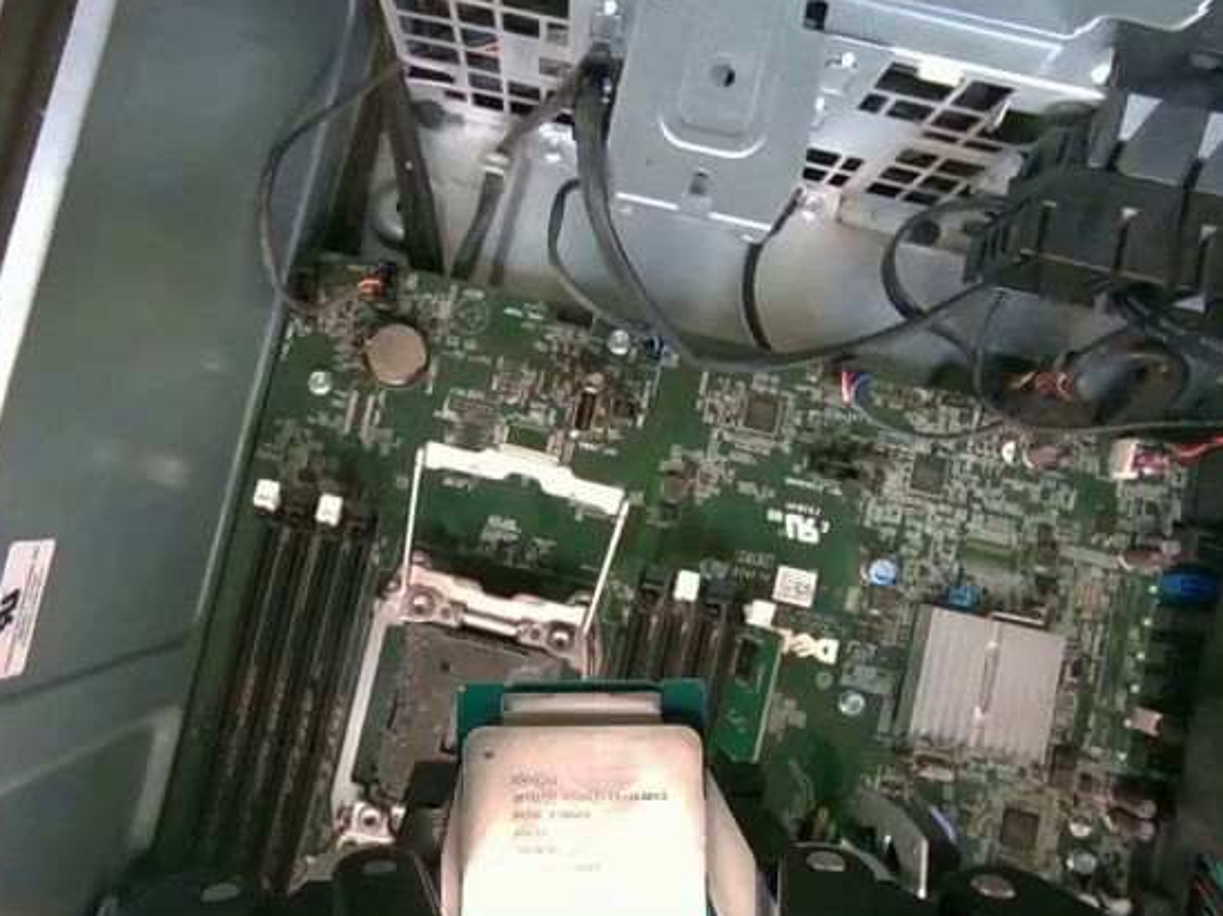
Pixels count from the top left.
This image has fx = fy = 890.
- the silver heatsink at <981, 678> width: 4.7 cm
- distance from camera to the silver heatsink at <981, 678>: 27.7 cm
